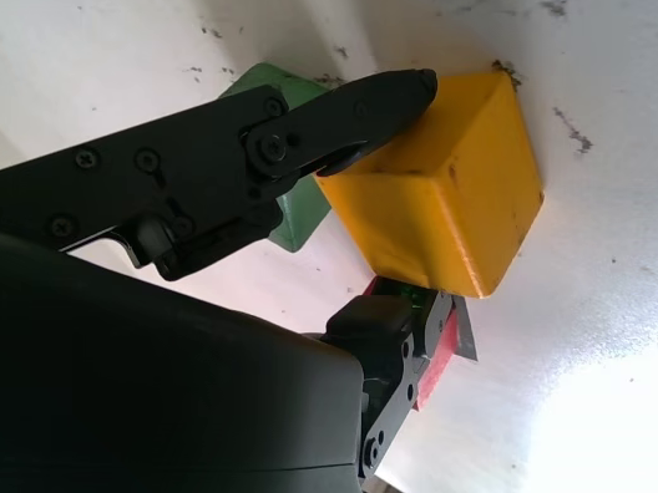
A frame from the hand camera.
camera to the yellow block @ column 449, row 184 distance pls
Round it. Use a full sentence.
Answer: From where the picture was taken, the yellow block @ column 449, row 184 is about 12 centimeters away.
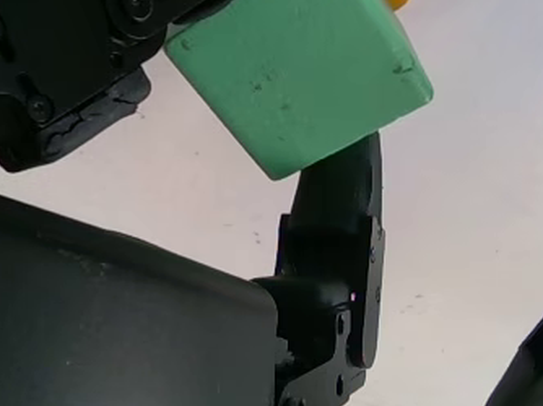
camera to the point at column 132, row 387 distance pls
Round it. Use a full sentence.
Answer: From where the picture was taken, the point at column 132, row 387 is about 7 centimeters away.
